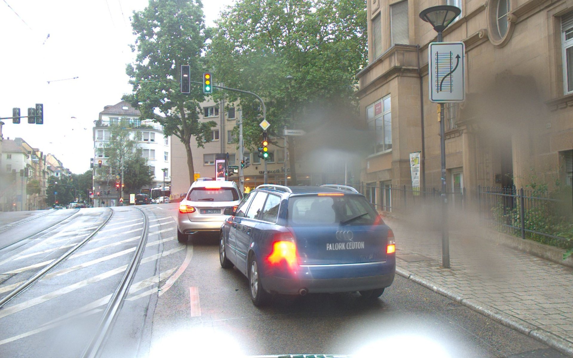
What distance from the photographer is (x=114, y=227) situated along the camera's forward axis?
15.9 meters

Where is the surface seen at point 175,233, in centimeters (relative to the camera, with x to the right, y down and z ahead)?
(-332, 157, 1380)

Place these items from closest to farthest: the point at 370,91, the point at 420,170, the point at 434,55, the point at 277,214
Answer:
the point at 277,214, the point at 434,55, the point at 420,170, the point at 370,91

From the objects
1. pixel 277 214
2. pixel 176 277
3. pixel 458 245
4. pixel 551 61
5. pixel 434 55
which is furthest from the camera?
pixel 551 61

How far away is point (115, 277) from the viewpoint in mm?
7589

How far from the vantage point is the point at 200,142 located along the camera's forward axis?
52757 millimetres

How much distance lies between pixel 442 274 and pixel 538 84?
23.6 ft

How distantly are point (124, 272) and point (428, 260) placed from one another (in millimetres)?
5340

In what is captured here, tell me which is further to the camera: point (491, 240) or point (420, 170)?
point (420, 170)

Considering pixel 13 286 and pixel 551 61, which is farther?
pixel 551 61

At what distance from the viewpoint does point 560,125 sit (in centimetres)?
1168

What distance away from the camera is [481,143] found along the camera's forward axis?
14.5 meters

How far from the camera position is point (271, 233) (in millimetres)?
5623

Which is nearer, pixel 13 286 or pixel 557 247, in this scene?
pixel 13 286

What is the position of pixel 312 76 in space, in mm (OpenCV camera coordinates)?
(1845, -8267, 41840)

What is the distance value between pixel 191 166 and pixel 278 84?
1400cm

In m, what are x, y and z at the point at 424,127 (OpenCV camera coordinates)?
(5.00, -1.75, 18.13)

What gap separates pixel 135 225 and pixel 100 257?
6.81m

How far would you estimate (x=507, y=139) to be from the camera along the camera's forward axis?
46.5ft

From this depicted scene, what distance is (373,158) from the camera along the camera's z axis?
20534mm

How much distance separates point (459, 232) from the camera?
42.6 feet

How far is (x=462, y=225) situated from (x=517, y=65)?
14.9ft

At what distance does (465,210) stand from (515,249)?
6.24m
